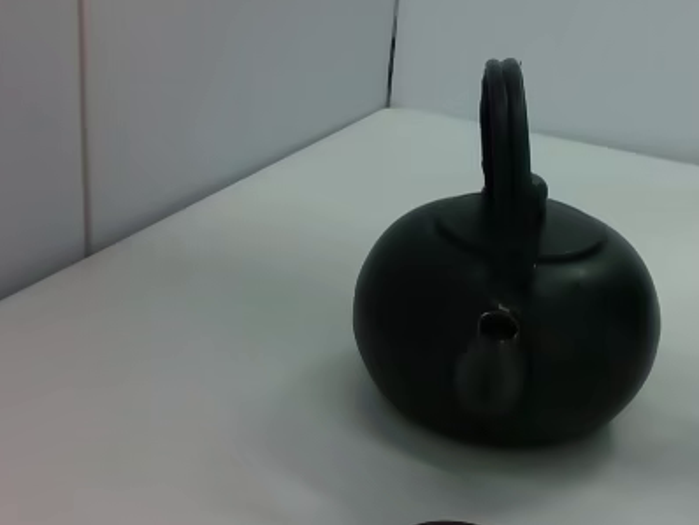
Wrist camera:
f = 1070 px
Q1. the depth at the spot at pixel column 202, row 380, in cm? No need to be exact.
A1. 49 cm

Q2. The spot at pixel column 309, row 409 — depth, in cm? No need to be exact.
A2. 47 cm

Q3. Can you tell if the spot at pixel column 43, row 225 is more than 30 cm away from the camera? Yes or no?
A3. Yes

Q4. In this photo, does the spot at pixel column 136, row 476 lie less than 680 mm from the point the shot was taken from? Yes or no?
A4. Yes

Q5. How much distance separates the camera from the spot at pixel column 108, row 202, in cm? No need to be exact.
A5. 62 cm

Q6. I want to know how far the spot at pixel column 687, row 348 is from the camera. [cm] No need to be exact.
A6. 55 cm

